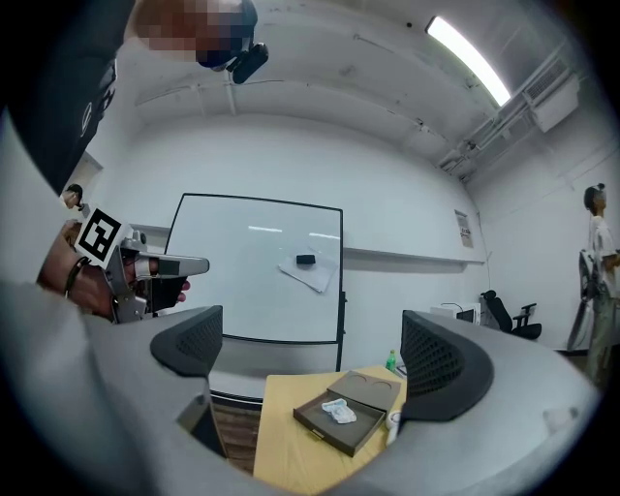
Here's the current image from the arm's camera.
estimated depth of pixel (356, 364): 104.8 centimetres
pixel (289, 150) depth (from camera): 137.2 centimetres
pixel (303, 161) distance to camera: 135.8 centimetres
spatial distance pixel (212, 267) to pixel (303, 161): 125.7 centimetres
